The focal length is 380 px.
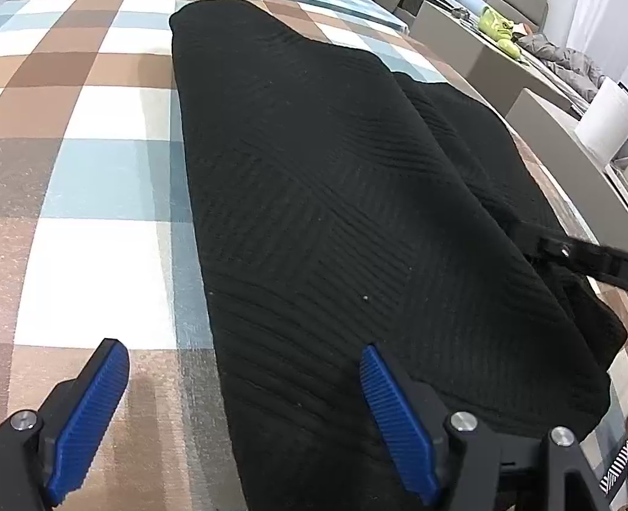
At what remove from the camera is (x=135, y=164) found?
0.586ft

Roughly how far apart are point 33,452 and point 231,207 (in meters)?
0.120

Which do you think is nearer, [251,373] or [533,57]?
[251,373]

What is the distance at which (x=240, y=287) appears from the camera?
13.4 cm

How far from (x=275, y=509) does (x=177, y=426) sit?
4.5cm

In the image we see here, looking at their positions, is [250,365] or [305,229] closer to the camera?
[250,365]

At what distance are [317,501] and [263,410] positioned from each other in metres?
0.039

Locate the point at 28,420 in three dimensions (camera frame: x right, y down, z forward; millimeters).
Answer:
(-59, 37, 58)

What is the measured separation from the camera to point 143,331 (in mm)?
130

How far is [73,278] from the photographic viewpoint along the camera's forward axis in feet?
0.424

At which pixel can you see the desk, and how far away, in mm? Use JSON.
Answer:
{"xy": [11, 204], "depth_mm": 134}

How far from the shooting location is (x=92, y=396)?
7.7cm

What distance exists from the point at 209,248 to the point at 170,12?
13.73 inches

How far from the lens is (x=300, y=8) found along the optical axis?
49.4 centimetres

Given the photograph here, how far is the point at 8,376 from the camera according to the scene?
0.096m

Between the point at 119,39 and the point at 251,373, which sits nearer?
the point at 251,373

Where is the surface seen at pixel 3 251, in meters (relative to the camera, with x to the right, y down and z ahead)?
(-0.131, -0.001, 0.120)

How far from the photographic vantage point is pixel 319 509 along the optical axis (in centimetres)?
10.7
